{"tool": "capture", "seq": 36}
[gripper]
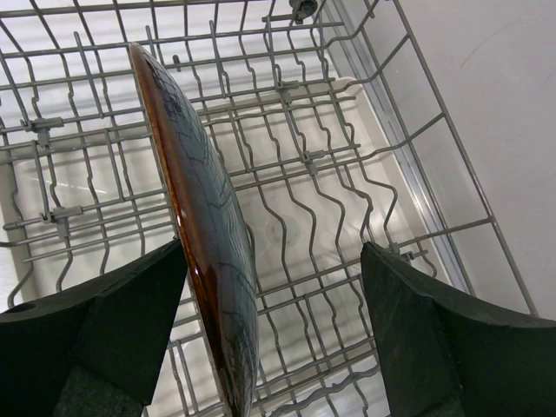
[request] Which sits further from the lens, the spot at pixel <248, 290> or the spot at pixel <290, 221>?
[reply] The spot at pixel <290, 221> is further away.
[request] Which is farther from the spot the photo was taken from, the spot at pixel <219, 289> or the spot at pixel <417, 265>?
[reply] I'd go with the spot at pixel <417, 265>.
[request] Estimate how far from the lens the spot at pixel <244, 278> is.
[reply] Roughly 0.134 m from the viewpoint.
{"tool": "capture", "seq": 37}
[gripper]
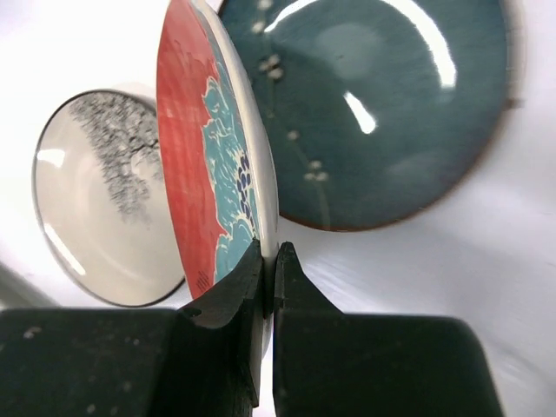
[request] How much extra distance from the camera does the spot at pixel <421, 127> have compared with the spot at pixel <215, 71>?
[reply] Estimated 0.060 m.
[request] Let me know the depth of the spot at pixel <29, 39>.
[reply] Somewhere near 0.357 m.
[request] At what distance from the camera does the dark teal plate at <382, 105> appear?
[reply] Depth: 0.240 m.
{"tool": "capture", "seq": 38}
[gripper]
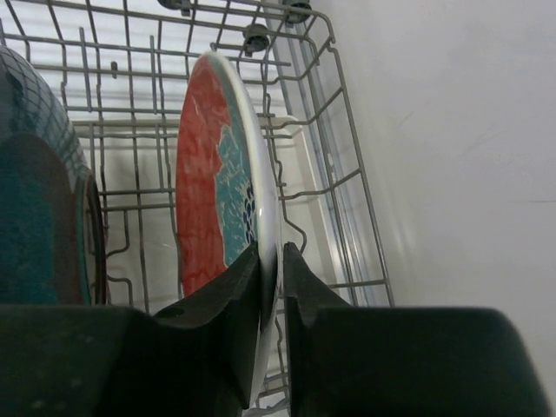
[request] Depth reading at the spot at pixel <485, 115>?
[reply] It's about 0.299 m away.
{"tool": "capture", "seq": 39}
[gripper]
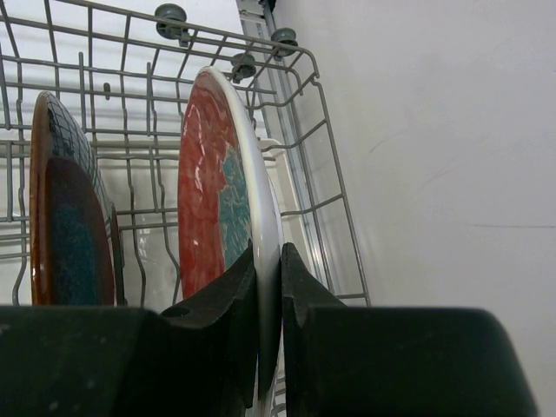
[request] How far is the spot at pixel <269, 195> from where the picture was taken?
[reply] It's about 0.128 m away.
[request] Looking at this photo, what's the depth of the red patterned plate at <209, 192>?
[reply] Around 0.225 m.
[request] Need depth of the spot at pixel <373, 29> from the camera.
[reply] Its depth is about 0.426 m.
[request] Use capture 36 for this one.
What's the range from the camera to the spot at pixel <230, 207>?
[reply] About 0.140 m.
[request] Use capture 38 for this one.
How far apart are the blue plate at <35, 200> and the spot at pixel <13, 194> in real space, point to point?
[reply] About 0.011 m.
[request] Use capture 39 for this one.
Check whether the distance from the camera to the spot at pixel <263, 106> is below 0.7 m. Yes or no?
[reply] Yes
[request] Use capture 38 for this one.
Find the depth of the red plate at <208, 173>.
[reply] That's 0.229 m.
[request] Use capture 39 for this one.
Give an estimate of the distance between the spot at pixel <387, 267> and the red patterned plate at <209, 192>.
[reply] Roughly 0.285 m in a straight line.
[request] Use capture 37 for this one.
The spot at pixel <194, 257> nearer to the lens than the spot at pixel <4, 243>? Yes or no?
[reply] Yes
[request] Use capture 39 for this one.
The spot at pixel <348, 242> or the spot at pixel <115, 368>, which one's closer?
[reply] The spot at pixel <115, 368> sits closer.
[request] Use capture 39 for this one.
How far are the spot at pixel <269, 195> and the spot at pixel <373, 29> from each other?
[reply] 0.387 m or so.
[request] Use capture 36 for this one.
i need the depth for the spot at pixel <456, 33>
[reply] Somewhere near 0.379 m.
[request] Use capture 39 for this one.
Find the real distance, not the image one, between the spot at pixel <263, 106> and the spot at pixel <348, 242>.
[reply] The distance is about 0.215 m.
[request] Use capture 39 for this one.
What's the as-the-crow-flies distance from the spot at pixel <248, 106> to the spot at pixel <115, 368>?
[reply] My estimate is 0.422 m.
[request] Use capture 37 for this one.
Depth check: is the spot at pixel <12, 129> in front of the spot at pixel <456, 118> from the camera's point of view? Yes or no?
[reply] No
